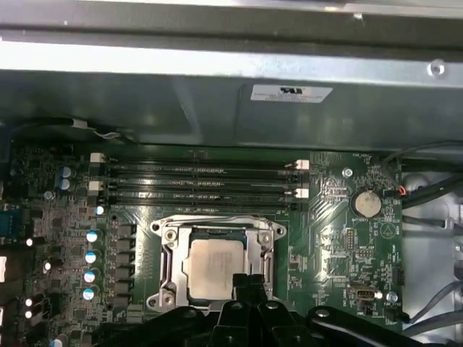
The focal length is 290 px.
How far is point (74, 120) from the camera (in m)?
0.172
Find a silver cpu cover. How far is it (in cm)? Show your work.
Pixel: (206, 249)
Endpoints: (160, 263), (272, 264)
Apparent size = √((272 - 160)² + (264 - 263)²) = 112 px
Physical size ≈ 8.2 cm
Depth = focal length × physical size / apparent size = 290 × 8.2 / 112 = 21.2 cm
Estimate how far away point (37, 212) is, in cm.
21.4
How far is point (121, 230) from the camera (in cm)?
20.9
